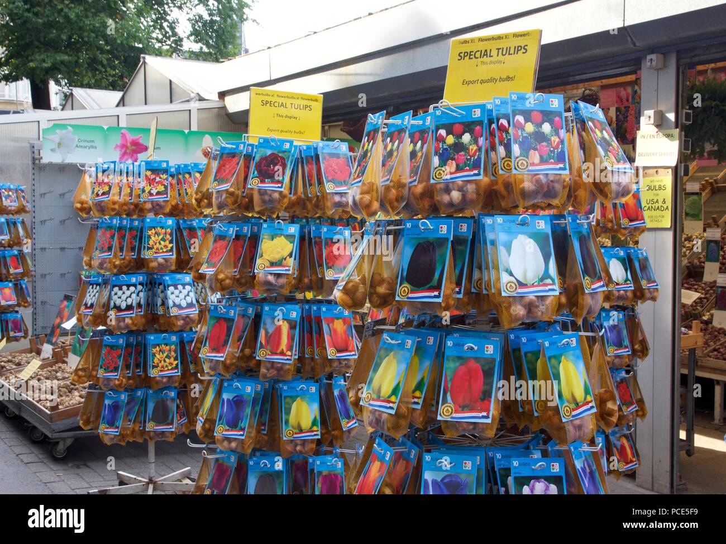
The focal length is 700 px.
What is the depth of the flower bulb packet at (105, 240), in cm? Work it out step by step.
Edges: (109, 217), (102, 258)
True size ≈ 33.1 cm
Size in the image = √((109 - 102)² + (258 - 217)²) = 42 px
Depth = focal length × true size / size in the image = 700 × 33.1 / 42 = 551.7 cm
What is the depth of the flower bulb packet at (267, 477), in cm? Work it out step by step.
Edges: (247, 474), (287, 474)
True size ≈ 21.1 cm
Size in the image = 287 - 247 = 40 px
Depth = focal length × true size / size in the image = 700 × 21.1 / 40 = 369.3 cm
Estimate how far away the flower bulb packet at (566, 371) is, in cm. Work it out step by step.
Edges: (559, 334), (578, 418)
True size ≈ 30.4 cm
Size in the image = √((578 - 559)² + (418 - 334)²) = 86 px
Depth = focal length × true size / size in the image = 700 × 30.4 / 86 = 247.4 cm
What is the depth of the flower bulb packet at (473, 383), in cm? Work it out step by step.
Edges: (475, 332), (465, 422)
True size ≈ 31.4 cm
Size in the image = √((475 - 465)² + (422 - 332)²) = 91 px
Depth = focal length × true size / size in the image = 700 × 31.4 / 91 = 241.5 cm
